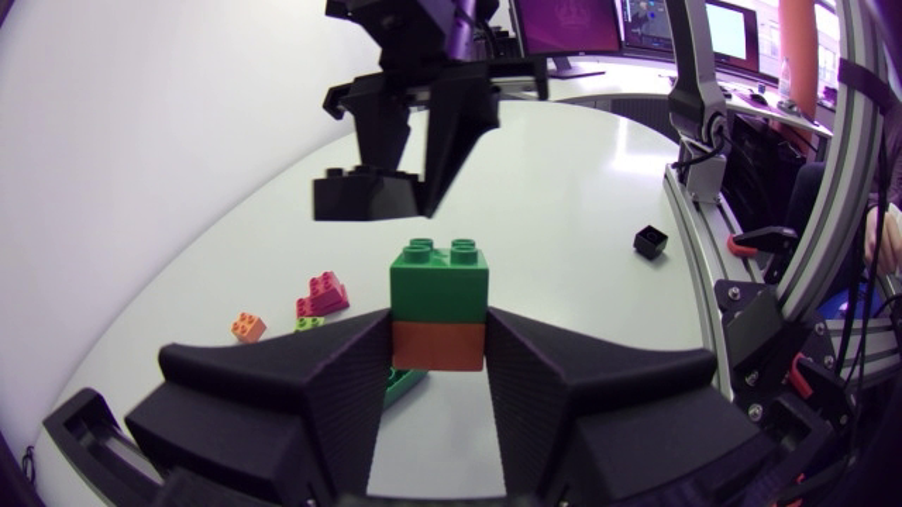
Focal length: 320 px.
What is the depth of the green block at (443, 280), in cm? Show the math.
Actual size ≈ 3.1 cm
Opposite edges: (391, 280), (488, 280)
Size in the image = 488 - 391 = 97 px
Depth = focal length · actual size / size in the image = 320 · 3.1 / 97 = 10.2 cm
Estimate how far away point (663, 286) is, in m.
0.27
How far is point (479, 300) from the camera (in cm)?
10.0
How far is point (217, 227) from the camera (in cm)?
59.4
